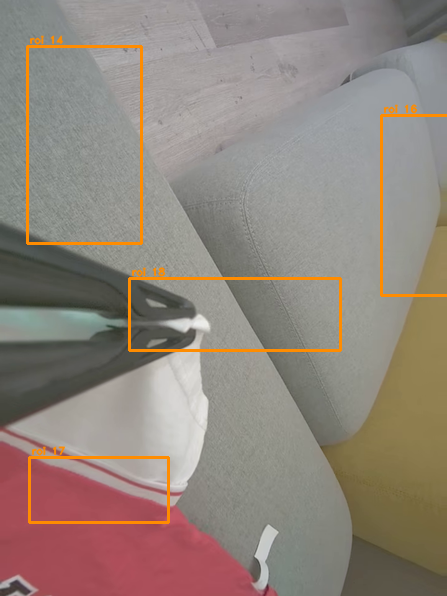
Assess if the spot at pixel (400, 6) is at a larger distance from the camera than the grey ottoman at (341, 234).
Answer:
Yes
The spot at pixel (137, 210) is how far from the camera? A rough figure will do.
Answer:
About 25 cm
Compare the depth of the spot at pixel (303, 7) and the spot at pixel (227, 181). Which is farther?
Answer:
The spot at pixel (303, 7)
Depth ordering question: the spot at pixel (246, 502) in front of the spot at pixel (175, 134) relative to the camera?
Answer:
Yes
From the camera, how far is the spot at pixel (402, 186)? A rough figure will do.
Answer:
About 78 cm
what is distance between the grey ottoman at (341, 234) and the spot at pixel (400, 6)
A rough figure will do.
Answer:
About 302 cm
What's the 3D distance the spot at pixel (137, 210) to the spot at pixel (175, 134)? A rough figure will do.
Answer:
About 62 cm
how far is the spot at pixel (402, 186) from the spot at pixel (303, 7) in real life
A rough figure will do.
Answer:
About 105 cm
